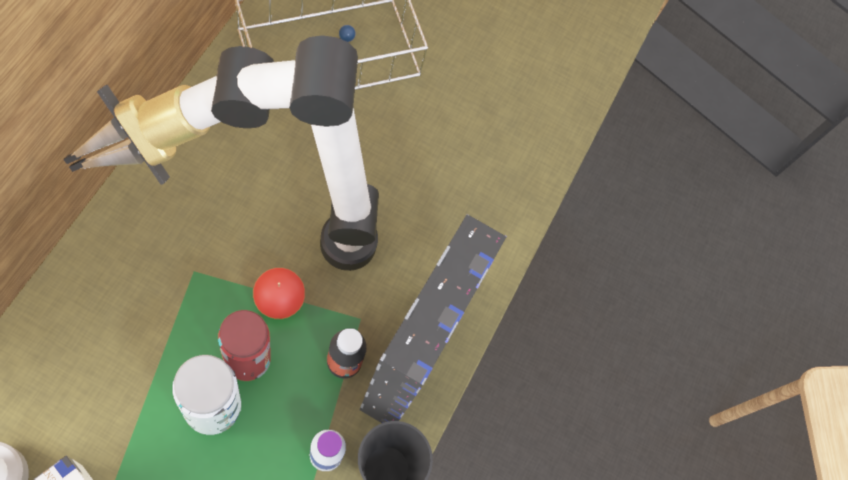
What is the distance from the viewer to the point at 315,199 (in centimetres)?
131.3

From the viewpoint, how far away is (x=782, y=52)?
7.693 ft

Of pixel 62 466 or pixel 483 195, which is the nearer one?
pixel 62 466

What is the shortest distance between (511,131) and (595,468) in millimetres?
1103

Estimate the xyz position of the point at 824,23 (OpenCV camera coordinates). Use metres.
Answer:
(1.237, -0.668, 2.800)

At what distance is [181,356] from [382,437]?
0.290 m

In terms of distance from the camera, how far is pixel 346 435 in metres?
1.197

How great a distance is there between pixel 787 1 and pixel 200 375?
240.9 centimetres

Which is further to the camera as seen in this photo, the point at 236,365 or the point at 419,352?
the point at 236,365

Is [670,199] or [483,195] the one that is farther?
[670,199]

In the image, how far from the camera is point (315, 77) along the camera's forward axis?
2.814ft

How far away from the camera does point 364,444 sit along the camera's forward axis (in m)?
1.104

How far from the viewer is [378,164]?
1.349 m

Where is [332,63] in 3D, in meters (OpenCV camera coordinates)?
(-0.087, -0.168, 0.865)

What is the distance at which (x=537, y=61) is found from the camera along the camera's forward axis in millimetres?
1457

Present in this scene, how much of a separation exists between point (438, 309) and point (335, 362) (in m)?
0.235

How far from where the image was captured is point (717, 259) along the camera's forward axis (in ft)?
8.025

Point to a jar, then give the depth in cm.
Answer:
[245,344], 108.5 cm
